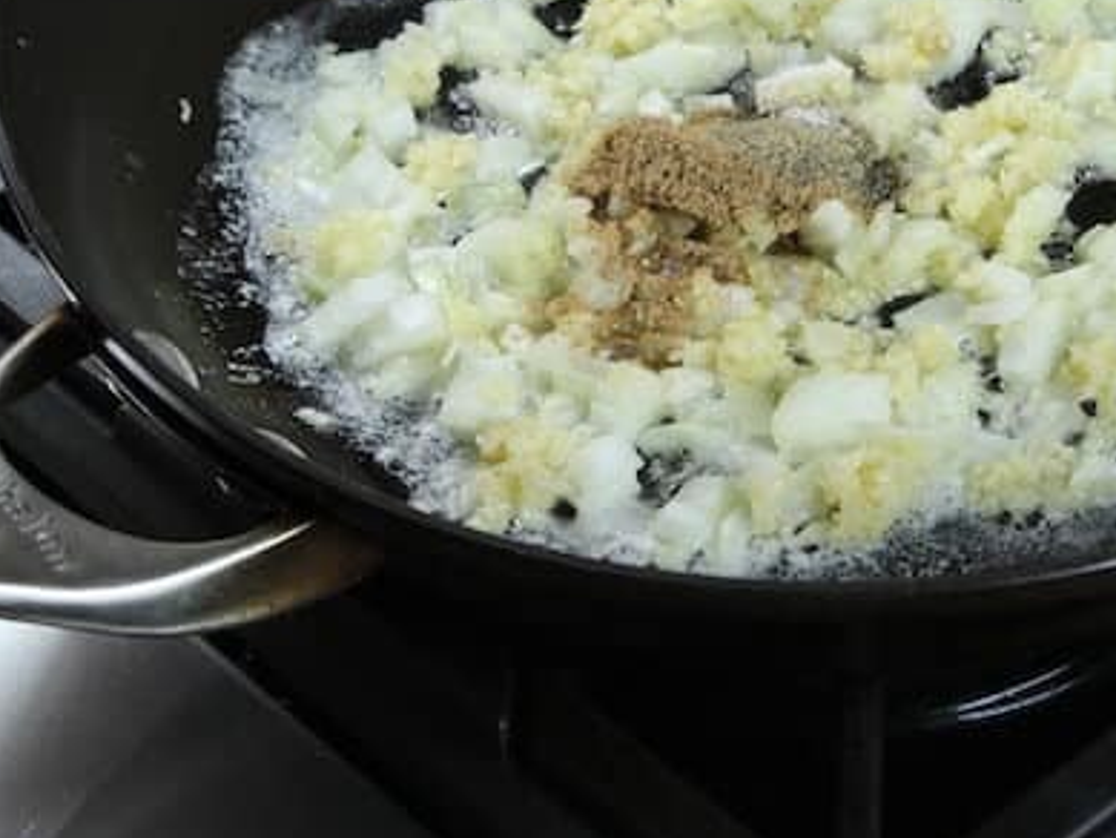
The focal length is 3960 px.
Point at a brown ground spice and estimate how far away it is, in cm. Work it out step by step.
Position in the image: (707, 208)
Edges: (595, 317), (853, 124)
Span in pixels = √((853 - 595)² + (317 - 124)²) = 322 px
Physical span ≈ 6.3 cm
Distance = focal length × physical span / span in pixels = 3960 × 6.3 / 322 = 77.5 cm
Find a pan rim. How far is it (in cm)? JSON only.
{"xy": [859, 584], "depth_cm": 63.8}
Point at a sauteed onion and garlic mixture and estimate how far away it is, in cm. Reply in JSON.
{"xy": [816, 225], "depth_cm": 77.3}
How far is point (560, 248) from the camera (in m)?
0.773
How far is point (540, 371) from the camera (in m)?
0.747
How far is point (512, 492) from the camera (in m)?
0.720
